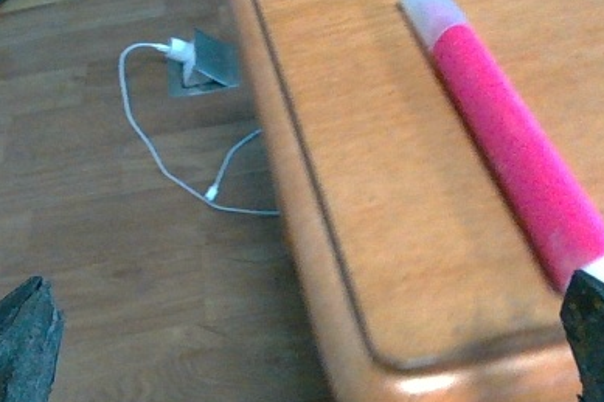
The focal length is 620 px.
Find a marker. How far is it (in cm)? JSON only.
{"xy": [514, 148], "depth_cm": 16.9}
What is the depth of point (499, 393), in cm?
14.8
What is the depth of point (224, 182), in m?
0.894
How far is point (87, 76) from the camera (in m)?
1.101
